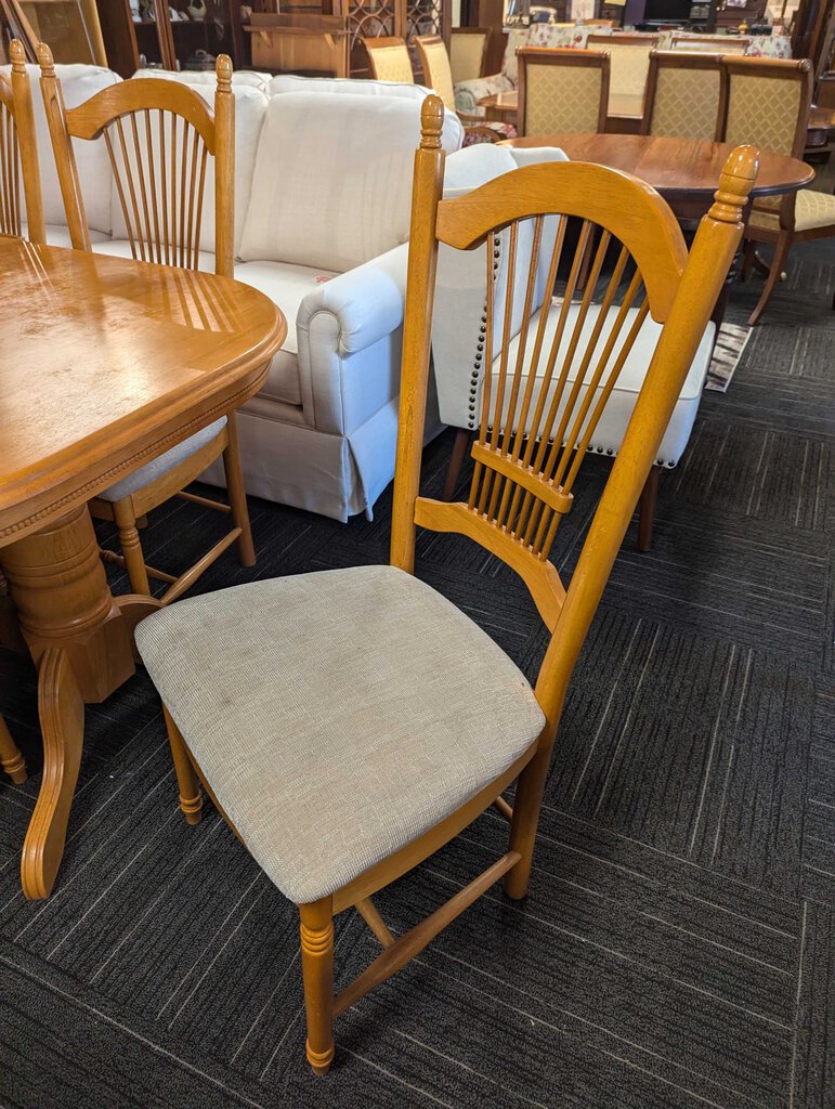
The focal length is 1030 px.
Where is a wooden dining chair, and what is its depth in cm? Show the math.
Position in the image: (396, 655)
Edge pixels: (310, 1061), (629, 183)
Size in pixels = √((629 − 310)² + (1061 − 183)²) = 934 px
Real size ≈ 107.7 cm
Depth = focal length × real size ÷ size in pixels = 1030 × 107.7 ÷ 934 = 118.8 cm
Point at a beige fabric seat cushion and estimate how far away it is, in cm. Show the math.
Position in the image: (336, 715)
Edge pixels: (153, 679), (529, 745)
Size in pixels = √((529 − 153)² + (745 − 679)²) = 382 px
Real size ≈ 43.8 cm
Depth = focal length × real size ÷ size in pixels = 1030 × 43.8 ÷ 382 = 118.1 cm
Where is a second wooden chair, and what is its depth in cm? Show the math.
Position in the image: (158, 235)
Edge pixels: (145, 85), (185, 586)
Size in pixels = √((185 − 145)² + (586 − 85)²) = 503 px
Real size ≈ 89.3 cm
Depth = focal length × real size ÷ size in pixels = 1030 × 89.3 ÷ 503 = 182.9 cm
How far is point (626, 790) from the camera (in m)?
1.615
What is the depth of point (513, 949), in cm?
141.2
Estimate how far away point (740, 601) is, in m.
1.993
